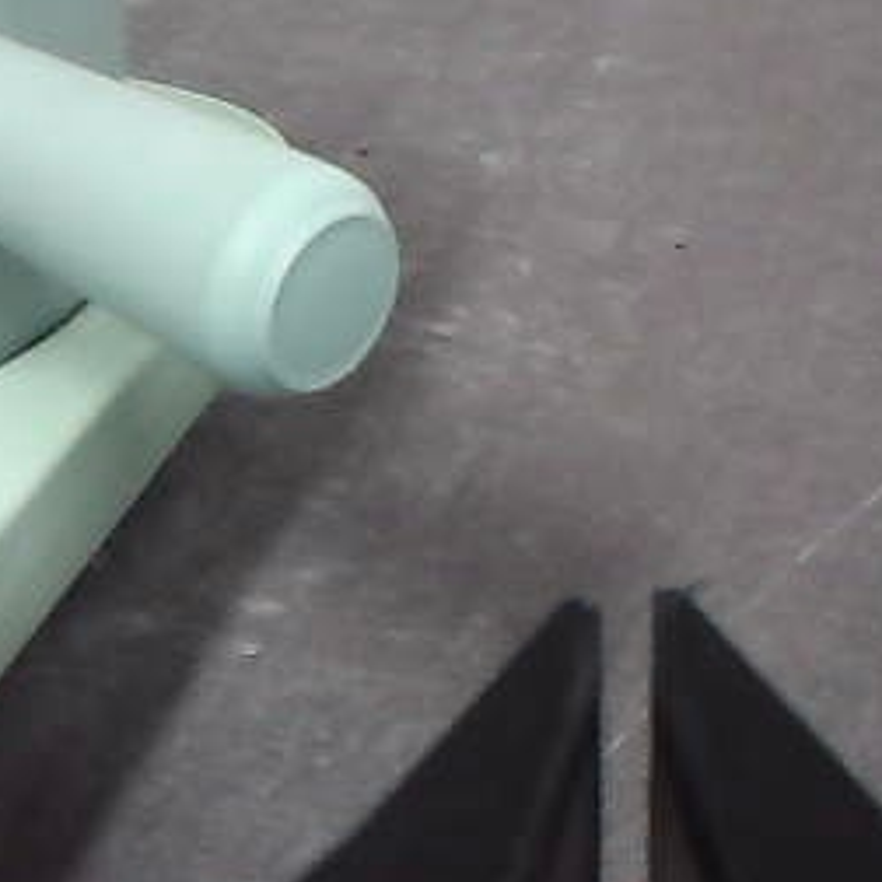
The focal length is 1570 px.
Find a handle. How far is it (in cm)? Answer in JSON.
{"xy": [246, 250], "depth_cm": 19.3}
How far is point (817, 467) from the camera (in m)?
0.362
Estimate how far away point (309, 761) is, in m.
0.278
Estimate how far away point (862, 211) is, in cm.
47.3
